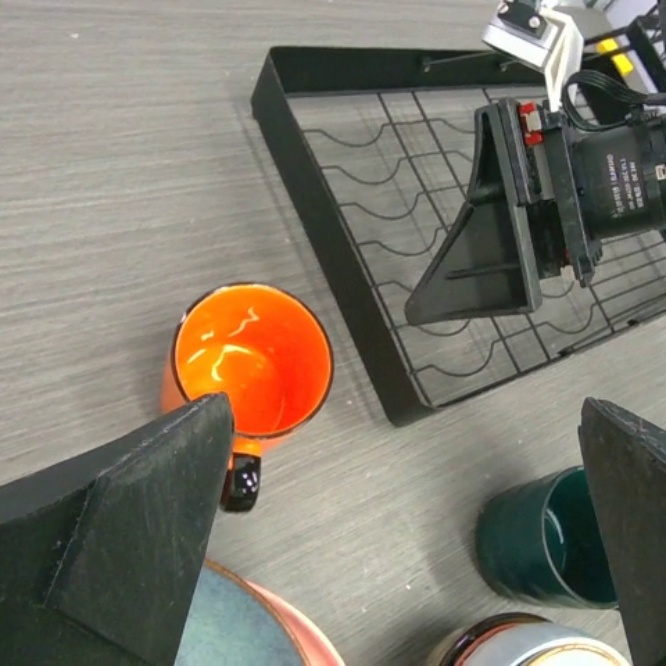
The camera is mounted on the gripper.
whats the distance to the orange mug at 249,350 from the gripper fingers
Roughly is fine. 0.27 m
